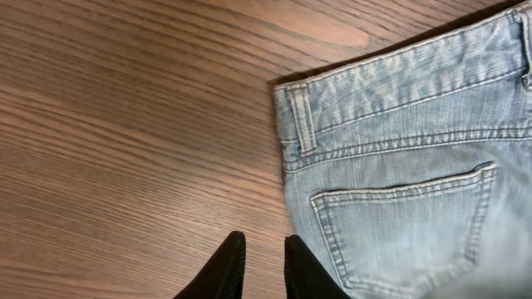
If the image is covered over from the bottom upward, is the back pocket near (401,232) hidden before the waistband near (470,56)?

yes

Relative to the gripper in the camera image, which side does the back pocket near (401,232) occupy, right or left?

right

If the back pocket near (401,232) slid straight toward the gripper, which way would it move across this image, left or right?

left

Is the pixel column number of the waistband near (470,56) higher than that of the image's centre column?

yes

